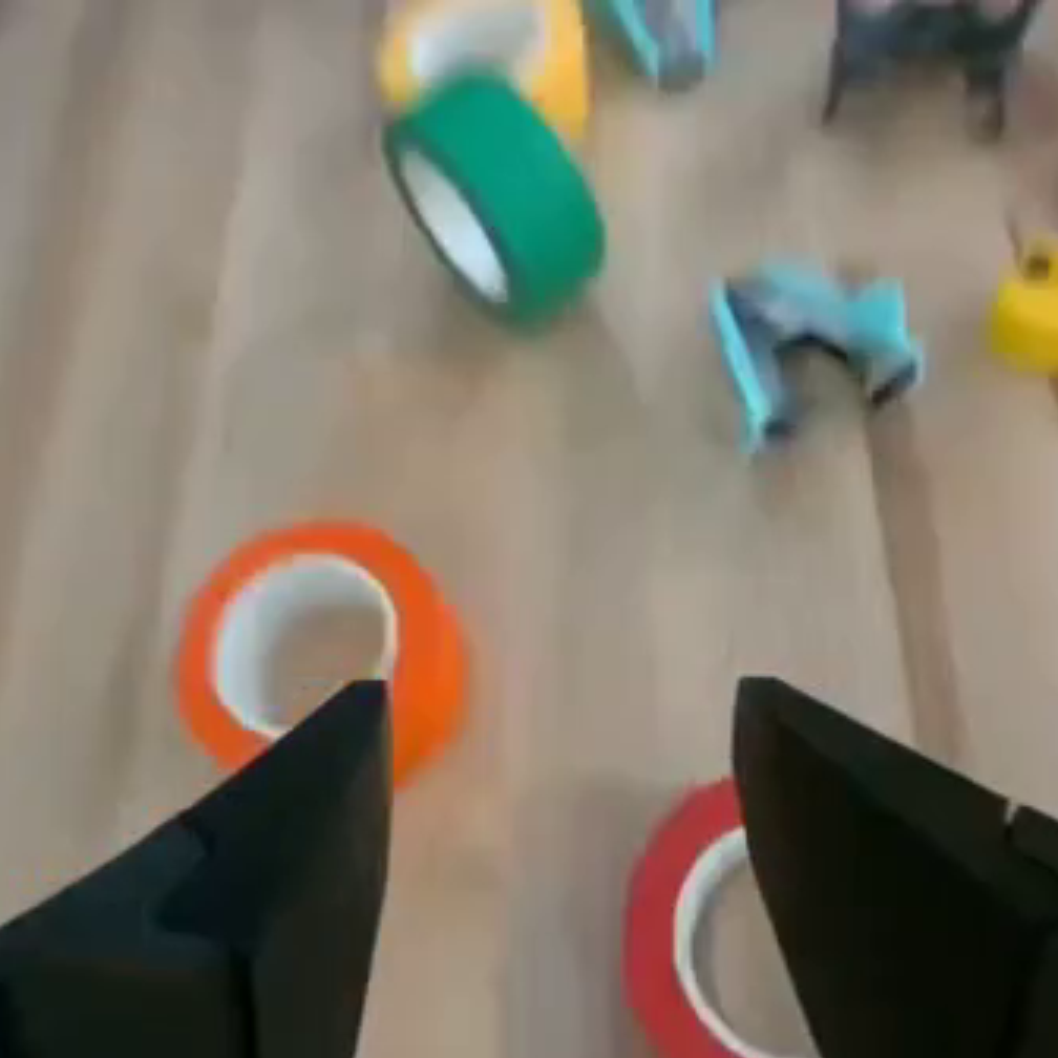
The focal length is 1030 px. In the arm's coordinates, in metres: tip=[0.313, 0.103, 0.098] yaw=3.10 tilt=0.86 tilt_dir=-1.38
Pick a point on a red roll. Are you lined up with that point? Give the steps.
Red roll: at (728, 943)
Where the gripper would land, going straight down: (674, 883)
Error right in the image ≈ 0.007 m
Error up in the image ≈ -0.009 m
Image right, in the arm's axes = (cos(yaw), sin(yaw)) = (cos(3.10), sin(3.10)) = (-0.999, 0.042)
Image up, in the arm's axes = (-sin(yaw), cos(yaw)) = (-0.042, -0.999)
Move = error right × image right + error up × image up = 0.007 × (-0.999, 0.042) + (-0.009) × (-0.042, -0.999) = (-0.007, 0.009) m
Goal = tip + move = (0.313, 0.103) + (-0.007, 0.009) = (0.306, 0.112) m
Distance to move = √((-0.007)² + 0.009²) = 0.011 m
Lined up (within 0.02 m)? 0.011 < 0.02, so yes
